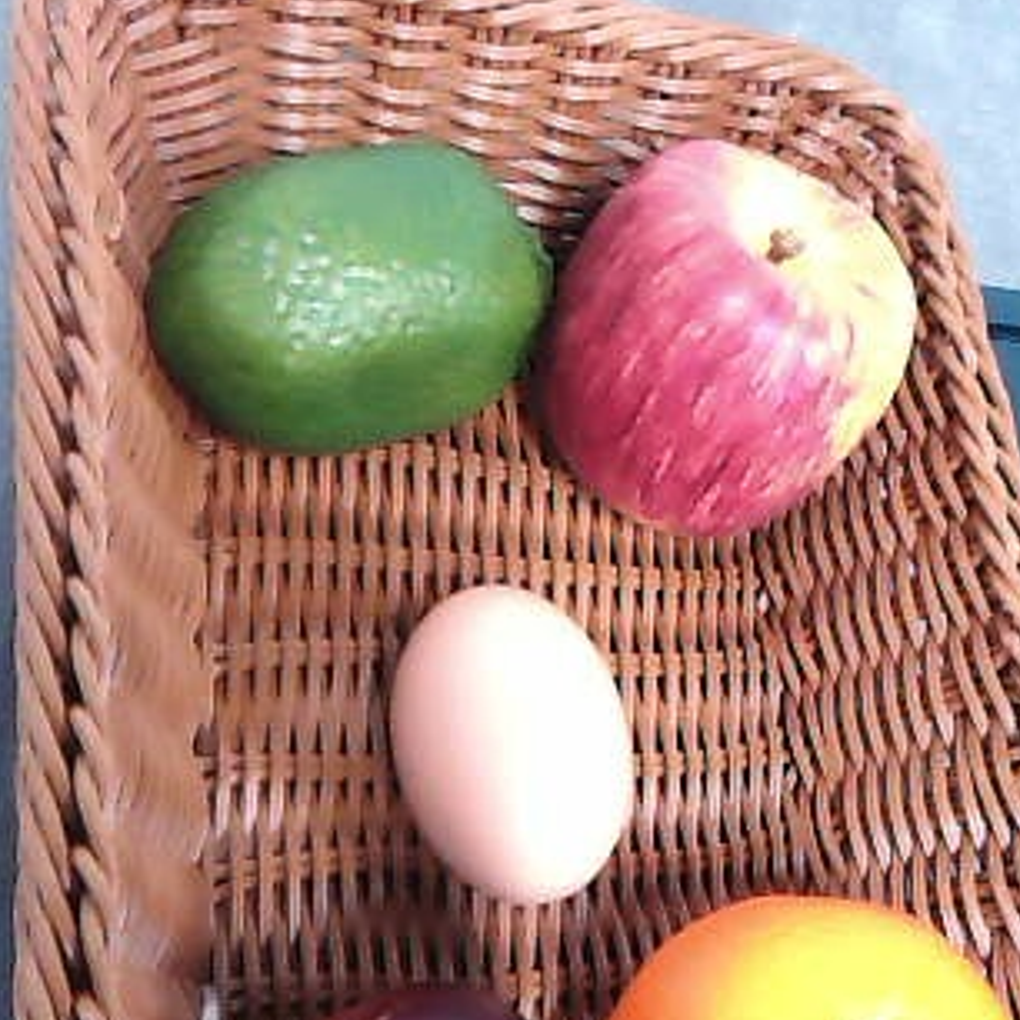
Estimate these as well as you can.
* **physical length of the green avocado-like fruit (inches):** 3.0
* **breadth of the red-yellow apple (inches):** 2.7
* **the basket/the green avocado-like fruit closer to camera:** basket
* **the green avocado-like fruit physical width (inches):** 2.1
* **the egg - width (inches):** 1.8
